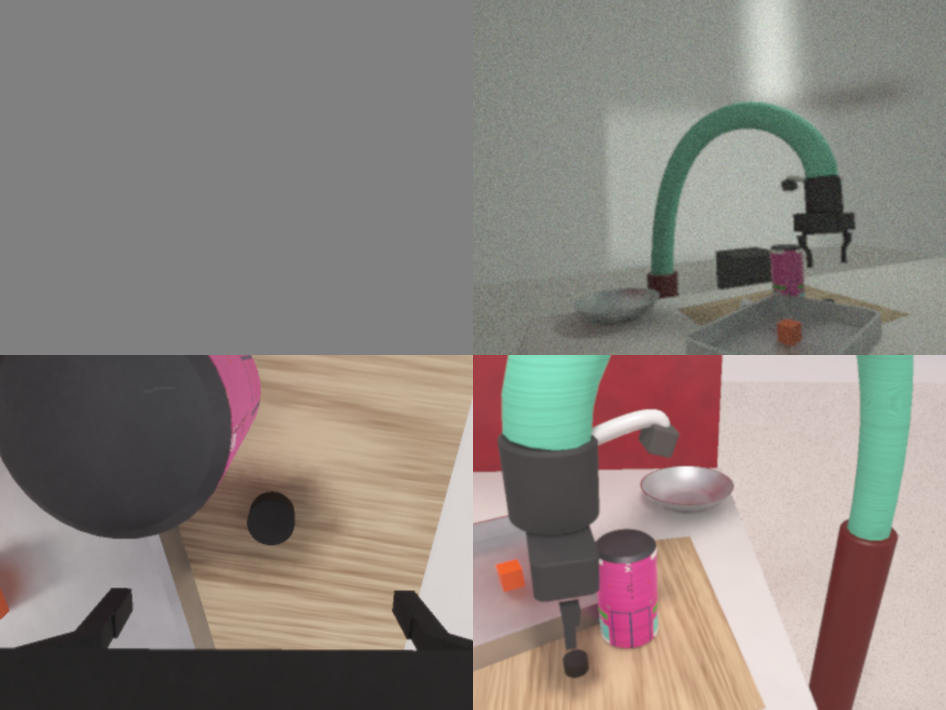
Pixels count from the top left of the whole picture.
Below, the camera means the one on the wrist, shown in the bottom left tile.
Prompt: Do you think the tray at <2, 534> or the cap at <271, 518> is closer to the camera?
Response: The cap.

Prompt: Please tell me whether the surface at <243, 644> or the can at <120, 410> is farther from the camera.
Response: The surface at <243, 644>.

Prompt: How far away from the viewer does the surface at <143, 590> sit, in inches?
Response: 11 in.

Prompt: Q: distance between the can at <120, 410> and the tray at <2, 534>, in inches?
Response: 8 in.

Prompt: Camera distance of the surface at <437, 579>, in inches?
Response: 10 in.

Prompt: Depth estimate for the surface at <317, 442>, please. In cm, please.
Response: 23 cm.

